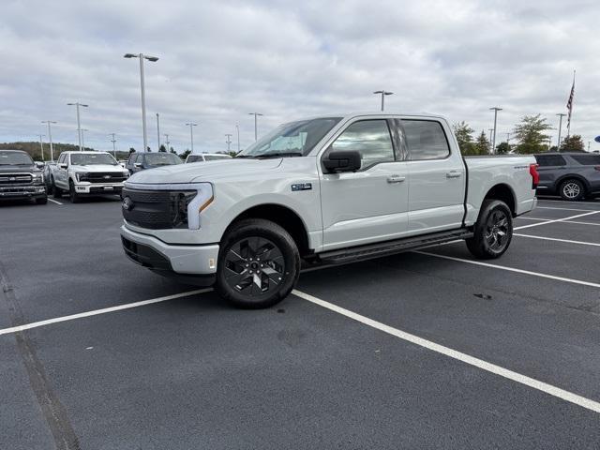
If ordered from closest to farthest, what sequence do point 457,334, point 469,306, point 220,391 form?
point 220,391
point 457,334
point 469,306

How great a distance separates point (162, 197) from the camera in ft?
14.2

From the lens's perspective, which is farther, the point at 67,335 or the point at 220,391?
the point at 67,335

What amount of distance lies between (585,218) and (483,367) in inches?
395

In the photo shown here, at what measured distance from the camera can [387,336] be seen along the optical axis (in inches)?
154

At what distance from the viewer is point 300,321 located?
4.29 m

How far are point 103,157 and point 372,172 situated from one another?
1506cm

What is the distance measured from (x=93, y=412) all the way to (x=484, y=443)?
221 cm

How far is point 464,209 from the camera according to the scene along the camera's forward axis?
6207mm

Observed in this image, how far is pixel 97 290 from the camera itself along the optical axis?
5324mm

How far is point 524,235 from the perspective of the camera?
29.5ft

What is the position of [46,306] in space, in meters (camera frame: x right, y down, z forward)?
(-2.55, 0.82, 4.75)

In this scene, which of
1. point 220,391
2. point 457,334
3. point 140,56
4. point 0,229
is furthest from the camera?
point 140,56

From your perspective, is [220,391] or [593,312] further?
[593,312]

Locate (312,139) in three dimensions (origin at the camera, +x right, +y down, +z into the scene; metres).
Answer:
(0.14, -0.93, 5.11)

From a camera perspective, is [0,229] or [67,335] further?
[0,229]

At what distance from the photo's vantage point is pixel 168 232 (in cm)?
429

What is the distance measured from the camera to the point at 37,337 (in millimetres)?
3928

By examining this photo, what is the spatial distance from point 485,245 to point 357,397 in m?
4.28

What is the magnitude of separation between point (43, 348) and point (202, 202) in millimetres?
1707

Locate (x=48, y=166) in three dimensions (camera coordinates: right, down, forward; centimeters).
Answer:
(-1090, -254, 2044)

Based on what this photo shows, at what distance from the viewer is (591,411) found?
2.76 meters

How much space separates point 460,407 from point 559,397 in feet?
2.16
